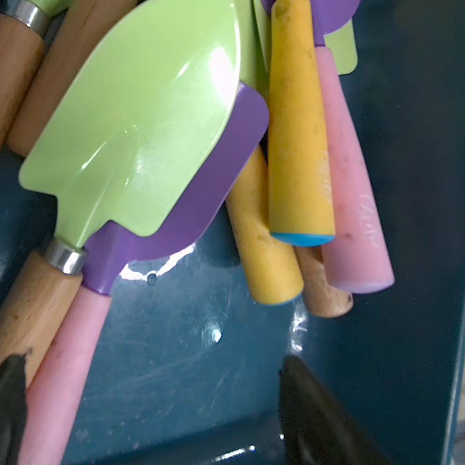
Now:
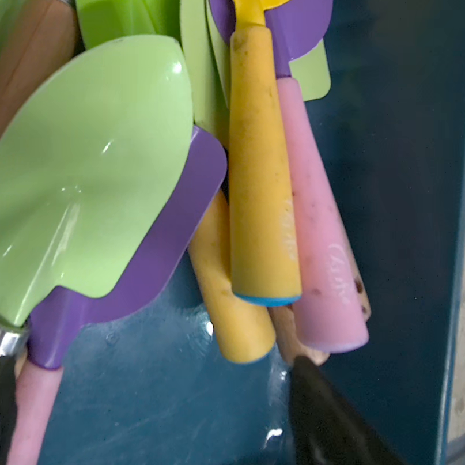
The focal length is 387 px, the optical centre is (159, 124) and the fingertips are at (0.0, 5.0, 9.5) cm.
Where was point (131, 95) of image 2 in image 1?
[189, 41]
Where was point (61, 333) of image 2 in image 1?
[111, 264]
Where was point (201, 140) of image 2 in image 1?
[245, 94]
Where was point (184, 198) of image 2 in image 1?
[227, 148]
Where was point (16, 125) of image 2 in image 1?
[94, 58]
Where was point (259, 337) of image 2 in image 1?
[289, 281]
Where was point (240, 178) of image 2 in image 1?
[281, 129]
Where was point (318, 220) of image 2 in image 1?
[350, 173]
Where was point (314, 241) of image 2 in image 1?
[346, 191]
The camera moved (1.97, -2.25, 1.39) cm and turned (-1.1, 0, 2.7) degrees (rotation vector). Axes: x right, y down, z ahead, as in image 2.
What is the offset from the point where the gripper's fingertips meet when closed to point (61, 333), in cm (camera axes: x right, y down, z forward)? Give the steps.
Match in image 1: (111, 264)
Lens distortion: small
Corrected for the turn = (111, 264) rotated by (1.1, 0, -2.7) degrees = (118, 258)
Disparity in y = 258 - 333 = -75 px
Pixels from centre = 258 - 124 = 134 px
Depth = (focal length · move down - pixels from centre · move ahead) / disparity = (387 · (-2.25) - 134 · 1.39) / (-75) = (-870.75 - 186.26) / (-75) = -1057.01 / (-75) = 14.1 cm
Right of the camera ≈ -3.6 cm
Down from the camera ≈ 7.2 cm
Offset = (right, down, depth) - fingertips = (-3.6, 7.2, 14.1) - (0.0, 5.0, 9.5) = (-3.6, 2.2, 4.6) cm
Would the fingertips close on that exact spot? no
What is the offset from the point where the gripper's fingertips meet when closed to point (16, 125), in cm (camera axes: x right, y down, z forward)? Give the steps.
Match in image 1: (94, 58)
Lens distortion: small
Corrected for the turn = (94, 58) rotated by (1.1, 0, -2.7) degrees = (91, 53)
Disparity in x = 91 - 16 = 75 px
Pixels from centre = 91 - 159 = -68 px
Depth = (focal length · move right - pixels from centre · move ahead) / disparity = (387 · 1.97 - (-68) · 1.39) / 75 = (762.39 - (-94.52)) / 75 = 856.91 / 75 = 11.4 cm
Right of the camera = (x - centre x) · depth / focal length = (16 - 159) · 11.4 / 387 = -4.2 cm
Down from the camera = (y - centre y) · depth / focal length = (125 - 124) · 11.4 / 387 = 0.0 cm
Offset = (right, down, depth) - fingertips = (-4.2, 0.0, 11.4) - (0.0, 5.0, 9.5) = (-4.2, -5.0, 1.9) cm
Would the fingertips close on that exact spot? no
